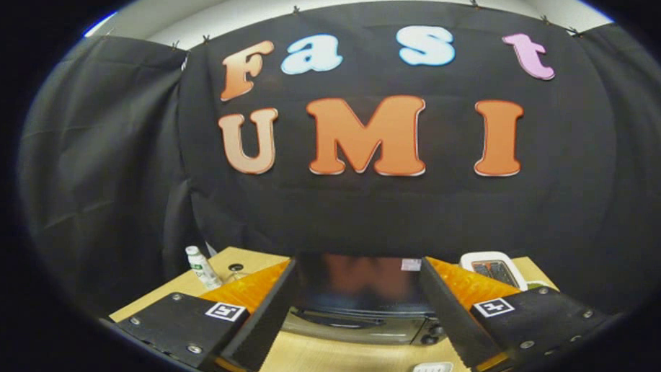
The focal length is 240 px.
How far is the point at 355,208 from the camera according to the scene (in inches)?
32.30

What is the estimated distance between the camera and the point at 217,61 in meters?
0.92

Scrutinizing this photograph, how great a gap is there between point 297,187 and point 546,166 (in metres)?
0.94

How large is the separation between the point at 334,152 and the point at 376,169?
15.9cm

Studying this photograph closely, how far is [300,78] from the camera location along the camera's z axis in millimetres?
806

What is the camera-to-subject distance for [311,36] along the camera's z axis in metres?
0.77

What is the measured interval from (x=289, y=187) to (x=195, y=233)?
0.67 m

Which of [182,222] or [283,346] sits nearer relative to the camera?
[283,346]

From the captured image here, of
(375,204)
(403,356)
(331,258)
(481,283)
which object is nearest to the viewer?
(481,283)

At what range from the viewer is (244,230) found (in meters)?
1.04

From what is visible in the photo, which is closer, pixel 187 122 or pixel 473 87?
pixel 473 87

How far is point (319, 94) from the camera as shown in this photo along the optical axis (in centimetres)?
79.3

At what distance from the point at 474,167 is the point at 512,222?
27.8 cm

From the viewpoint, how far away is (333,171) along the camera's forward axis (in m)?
0.82

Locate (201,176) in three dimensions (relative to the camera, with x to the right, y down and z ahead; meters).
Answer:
(-0.646, -0.048, 1.053)

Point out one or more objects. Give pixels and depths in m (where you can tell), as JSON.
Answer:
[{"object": "toaster oven", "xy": [359, 306], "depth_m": 0.363}, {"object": "wooden table", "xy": [324, 364]}, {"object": "small white bottle", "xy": [202, 265]}, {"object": "black cloth wall", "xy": [107, 166]}]

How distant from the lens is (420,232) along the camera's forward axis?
75.9 cm

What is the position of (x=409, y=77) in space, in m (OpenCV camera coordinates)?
(0.255, -0.421, 0.685)
